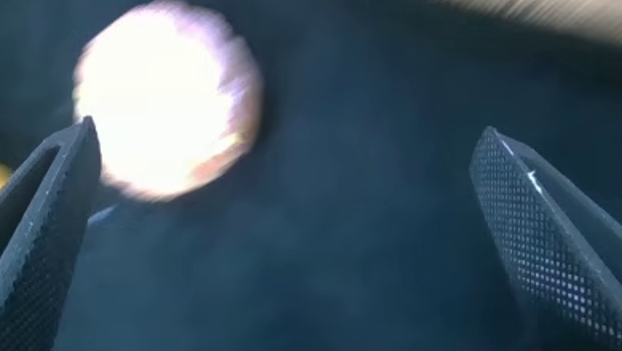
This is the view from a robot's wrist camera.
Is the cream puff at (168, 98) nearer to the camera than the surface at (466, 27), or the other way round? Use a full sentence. Between the surface at (466, 27) and the cream puff at (168, 98), the one more in the foreground is the cream puff at (168, 98).
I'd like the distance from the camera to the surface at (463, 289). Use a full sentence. The camera depth at the surface at (463, 289) is 241 mm.
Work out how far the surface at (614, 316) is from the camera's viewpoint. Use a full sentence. The surface at (614, 316) has a depth from the camera of 84 mm.
